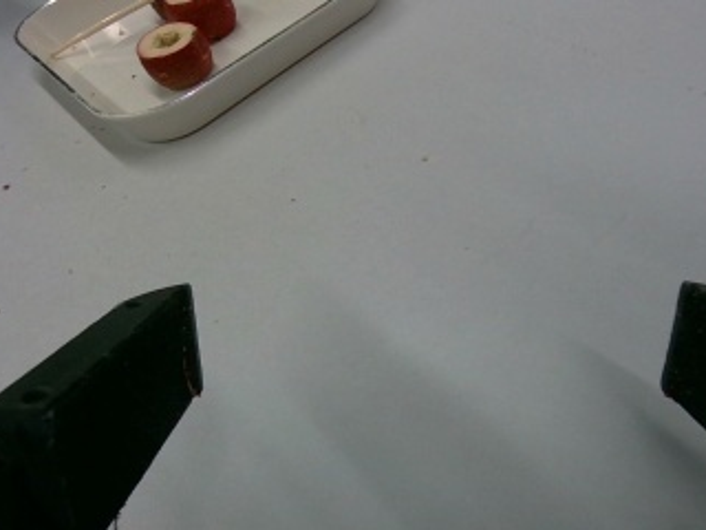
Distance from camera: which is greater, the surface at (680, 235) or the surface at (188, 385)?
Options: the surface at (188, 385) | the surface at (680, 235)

the surface at (680, 235)

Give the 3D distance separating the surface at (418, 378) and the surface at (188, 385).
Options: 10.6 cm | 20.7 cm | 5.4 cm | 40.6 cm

5.4 cm

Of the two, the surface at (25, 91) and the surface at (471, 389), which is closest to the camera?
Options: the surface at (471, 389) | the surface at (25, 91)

the surface at (471, 389)

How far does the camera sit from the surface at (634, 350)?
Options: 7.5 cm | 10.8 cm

10.8 cm

